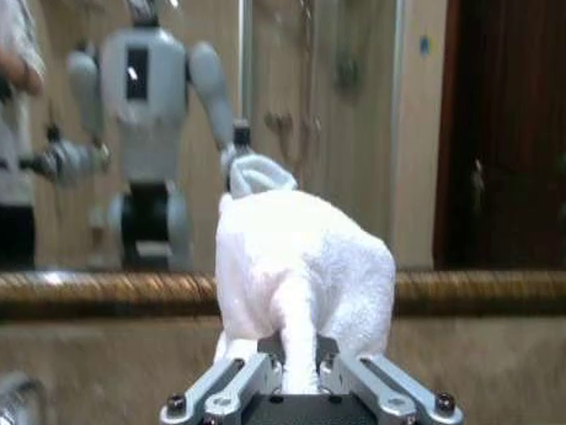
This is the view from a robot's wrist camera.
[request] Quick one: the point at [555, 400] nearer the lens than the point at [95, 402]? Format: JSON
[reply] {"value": false}
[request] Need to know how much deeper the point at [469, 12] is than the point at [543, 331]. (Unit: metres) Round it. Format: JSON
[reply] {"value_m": 1.02}
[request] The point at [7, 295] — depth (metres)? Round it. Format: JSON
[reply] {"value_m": 0.46}
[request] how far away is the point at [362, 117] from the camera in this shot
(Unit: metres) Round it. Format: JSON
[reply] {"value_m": 2.30}
